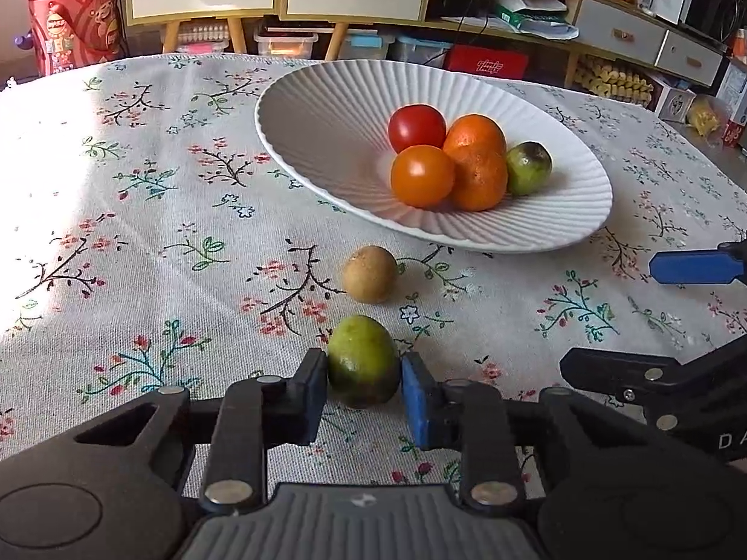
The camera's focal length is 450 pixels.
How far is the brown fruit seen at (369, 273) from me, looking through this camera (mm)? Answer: 184
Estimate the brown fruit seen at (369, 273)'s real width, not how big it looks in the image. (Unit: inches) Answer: 0.9
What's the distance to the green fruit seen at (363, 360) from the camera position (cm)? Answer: 14.3
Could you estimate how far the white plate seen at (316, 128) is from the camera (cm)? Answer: 25.5
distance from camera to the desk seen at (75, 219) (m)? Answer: 0.206
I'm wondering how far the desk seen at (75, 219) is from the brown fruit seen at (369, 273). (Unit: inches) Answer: 6.3
